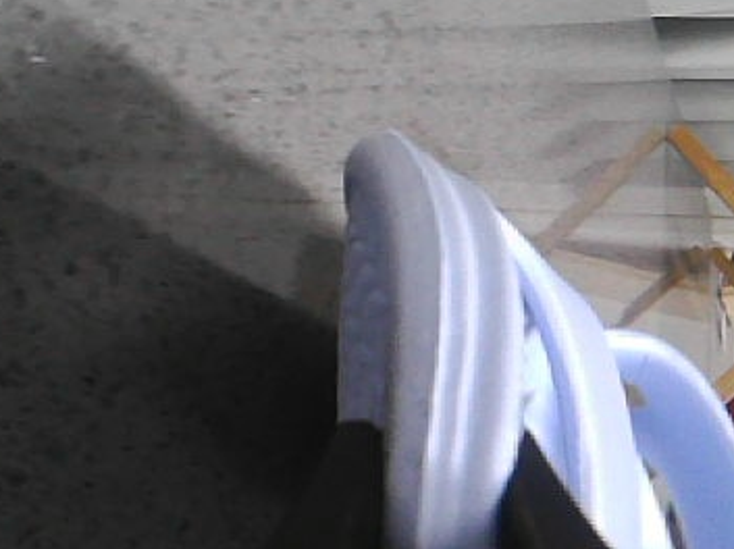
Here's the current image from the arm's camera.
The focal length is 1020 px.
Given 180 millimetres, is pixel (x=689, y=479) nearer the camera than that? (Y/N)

N

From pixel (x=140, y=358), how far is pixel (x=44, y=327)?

approximately 28 millimetres

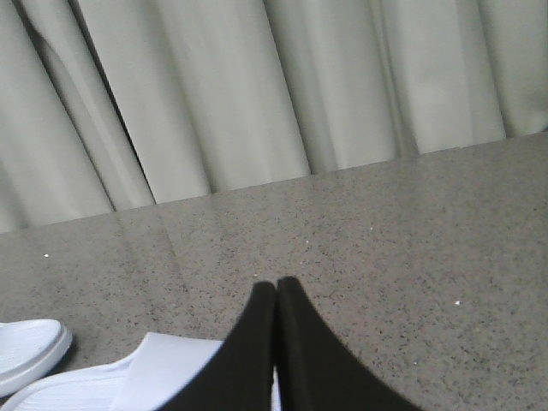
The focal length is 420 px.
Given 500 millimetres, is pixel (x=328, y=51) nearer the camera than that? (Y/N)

N

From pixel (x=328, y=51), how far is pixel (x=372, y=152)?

approximately 168 millimetres

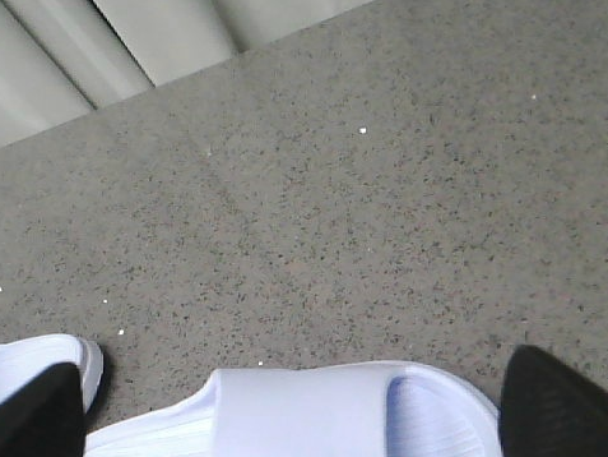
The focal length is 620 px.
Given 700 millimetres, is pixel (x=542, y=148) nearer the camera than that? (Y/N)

Y

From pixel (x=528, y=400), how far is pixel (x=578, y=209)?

approximately 263 millimetres

